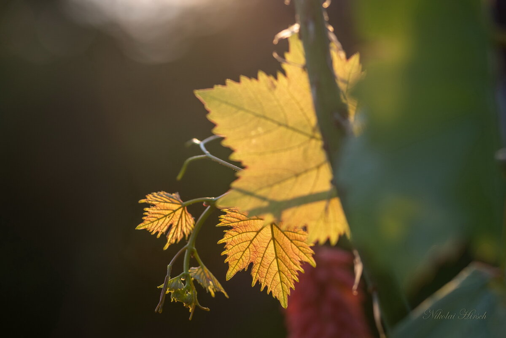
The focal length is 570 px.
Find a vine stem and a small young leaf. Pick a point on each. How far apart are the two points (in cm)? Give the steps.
Vine stem: pixel (194, 252), depth ≈ 27.5 cm
Small young leaf: pixel (265, 252), depth ≈ 27.3 cm
Difference across the image ≈ 3.4 cm
Depth difference = 27.5 − 27.3 = 0.2 cm
Total distance = √(difference across the image² + depth difference²) = √(3.4² + 0.2²) = 3.4 cm
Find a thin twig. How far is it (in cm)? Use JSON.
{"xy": [204, 156], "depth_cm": 29.2}
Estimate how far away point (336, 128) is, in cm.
21.7
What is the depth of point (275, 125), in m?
0.248
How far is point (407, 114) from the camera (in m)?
0.159
